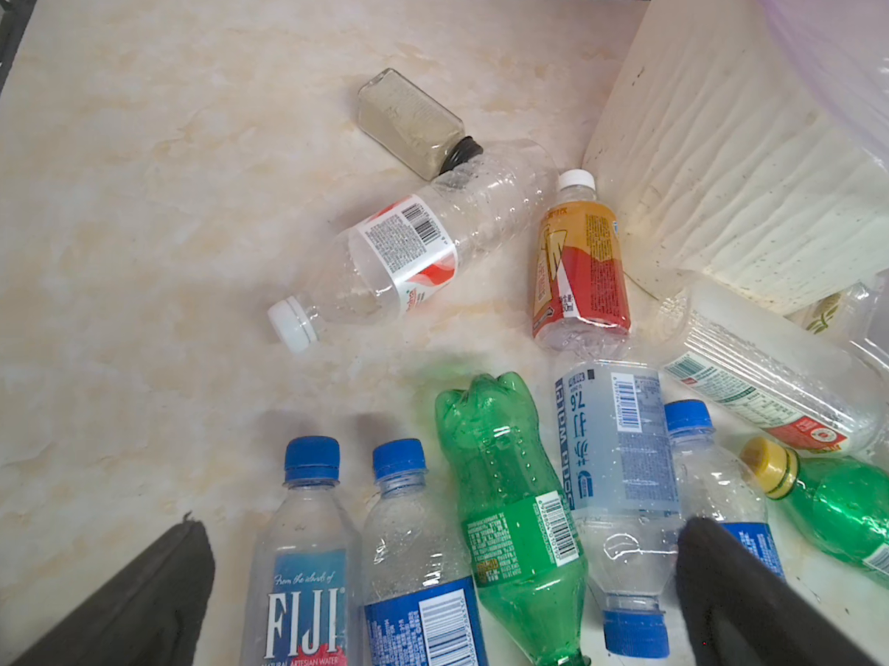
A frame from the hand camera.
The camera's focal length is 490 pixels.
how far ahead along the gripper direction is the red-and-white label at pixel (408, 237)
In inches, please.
9.0
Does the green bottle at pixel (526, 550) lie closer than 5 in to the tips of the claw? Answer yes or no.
No
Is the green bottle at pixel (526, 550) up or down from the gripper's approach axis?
down
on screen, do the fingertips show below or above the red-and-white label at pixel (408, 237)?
Below
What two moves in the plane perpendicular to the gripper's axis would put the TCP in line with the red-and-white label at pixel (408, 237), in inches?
left 0.7 / down 1.4
